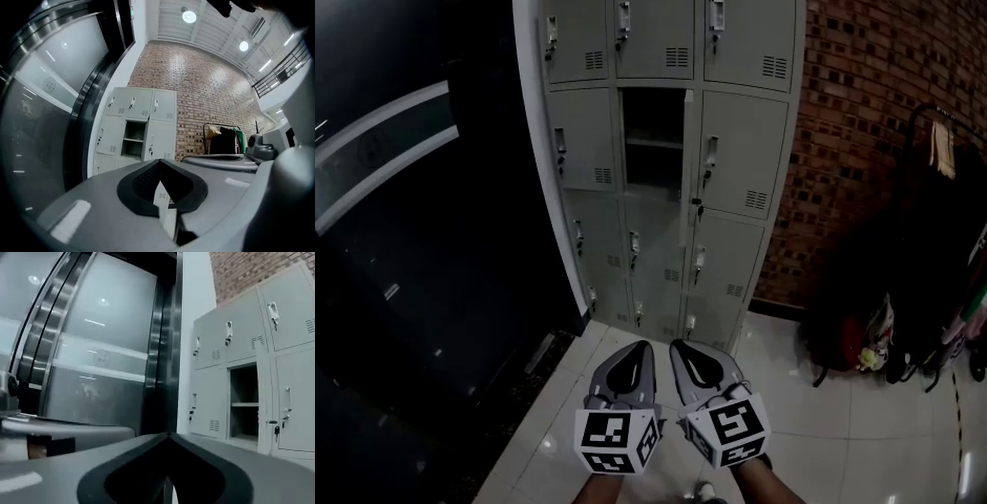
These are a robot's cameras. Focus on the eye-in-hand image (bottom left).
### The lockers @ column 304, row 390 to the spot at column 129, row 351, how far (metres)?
1.106m or so.

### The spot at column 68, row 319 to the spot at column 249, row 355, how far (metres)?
1.208m or so.

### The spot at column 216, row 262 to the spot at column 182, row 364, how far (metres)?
1.603m or so.

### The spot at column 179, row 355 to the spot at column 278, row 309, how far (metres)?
0.711m or so.

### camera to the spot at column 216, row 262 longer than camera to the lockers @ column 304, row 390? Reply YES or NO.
YES.

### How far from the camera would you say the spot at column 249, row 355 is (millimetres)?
Approximately 671mm.

